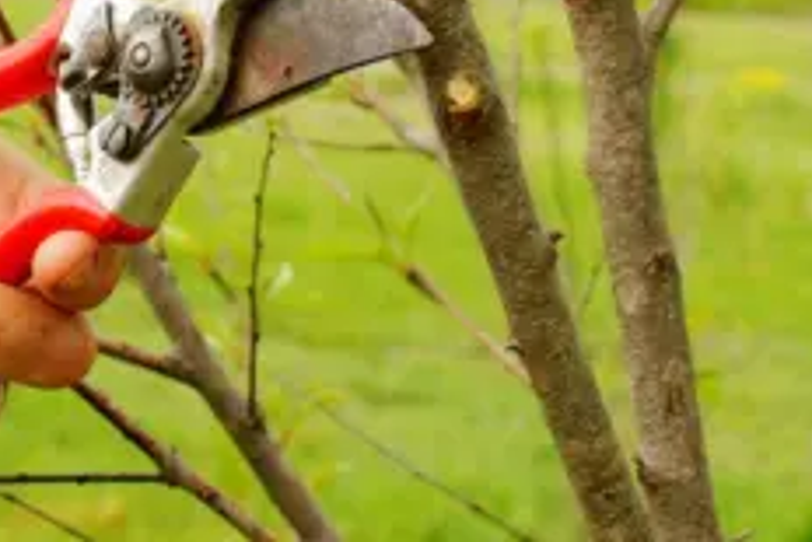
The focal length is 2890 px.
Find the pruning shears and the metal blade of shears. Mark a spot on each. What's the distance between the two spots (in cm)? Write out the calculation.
Pruning shears: at (152, 75), depth ≈ 90.1 cm
Metal blade of shears: at (309, 47), depth ≈ 87.6 cm
Difference across the image ≈ 4.9 cm
Depth difference = 90.1 - 87.6 = 2.5 cm
Distance = sqrt(difference across the image^2 + depth difference^2) = sqrt(4.9^2 + 2.5^2) = 5.5 cm
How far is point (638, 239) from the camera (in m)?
0.897
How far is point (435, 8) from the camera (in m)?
0.797
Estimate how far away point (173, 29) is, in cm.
90.1
